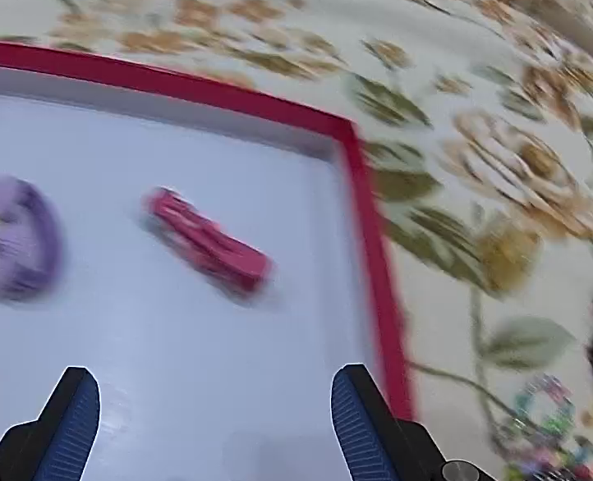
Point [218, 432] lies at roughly 0.174 meters from the camera.
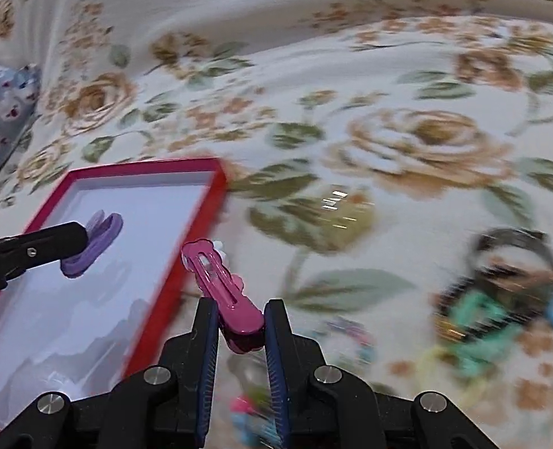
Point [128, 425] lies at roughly 0.058 meters from the camera.
